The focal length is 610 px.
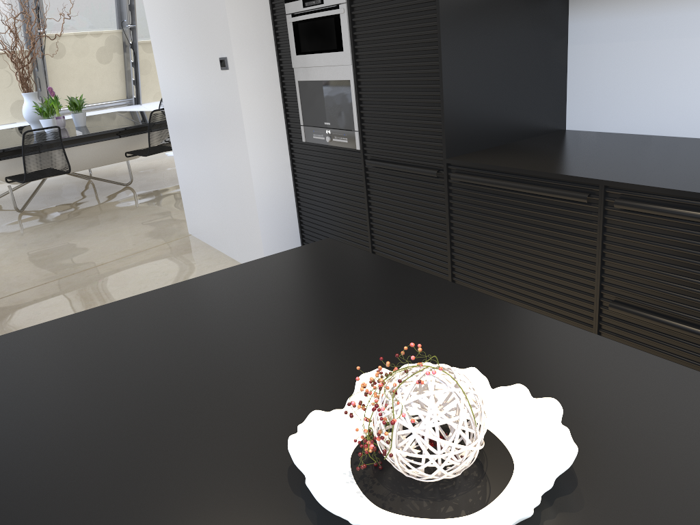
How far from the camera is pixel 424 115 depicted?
267 centimetres

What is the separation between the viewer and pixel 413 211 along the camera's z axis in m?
2.92

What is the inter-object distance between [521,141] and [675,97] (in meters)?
0.65

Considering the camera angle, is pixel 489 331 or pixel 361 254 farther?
pixel 361 254

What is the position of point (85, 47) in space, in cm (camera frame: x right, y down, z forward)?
(-411, -334, 943)

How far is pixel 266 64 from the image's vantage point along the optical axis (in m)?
3.56

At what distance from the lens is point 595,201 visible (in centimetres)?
209

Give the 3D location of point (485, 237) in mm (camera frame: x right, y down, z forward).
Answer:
(571, -106, 2566)

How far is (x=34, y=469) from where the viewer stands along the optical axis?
0.84 m

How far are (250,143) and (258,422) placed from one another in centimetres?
292

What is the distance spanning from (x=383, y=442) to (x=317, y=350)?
0.38m

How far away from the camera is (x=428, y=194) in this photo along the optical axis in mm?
2803

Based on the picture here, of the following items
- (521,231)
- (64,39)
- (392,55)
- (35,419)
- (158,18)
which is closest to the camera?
(35,419)

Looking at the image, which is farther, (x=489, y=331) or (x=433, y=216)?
(x=433, y=216)

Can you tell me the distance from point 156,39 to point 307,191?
1.81m

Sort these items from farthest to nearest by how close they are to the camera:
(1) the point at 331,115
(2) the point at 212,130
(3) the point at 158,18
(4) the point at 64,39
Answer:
(4) the point at 64,39 > (3) the point at 158,18 > (2) the point at 212,130 > (1) the point at 331,115

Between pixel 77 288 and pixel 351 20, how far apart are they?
8.36 feet

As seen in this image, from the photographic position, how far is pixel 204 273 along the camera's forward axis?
4.11m

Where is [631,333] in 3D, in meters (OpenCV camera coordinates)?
(0.98, 0.25, 2.10)

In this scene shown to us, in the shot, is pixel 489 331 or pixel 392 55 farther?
pixel 392 55

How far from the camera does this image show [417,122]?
8.93 feet

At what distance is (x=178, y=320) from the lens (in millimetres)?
1270

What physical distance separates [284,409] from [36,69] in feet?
32.1
